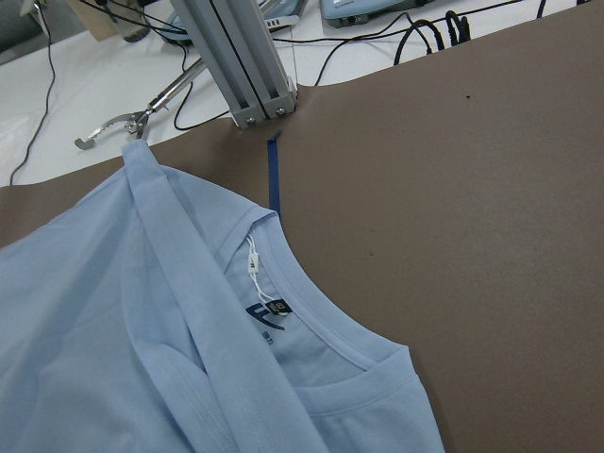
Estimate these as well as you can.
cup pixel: not in the image
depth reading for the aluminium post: 40.2cm
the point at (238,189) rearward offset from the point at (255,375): 11.9cm
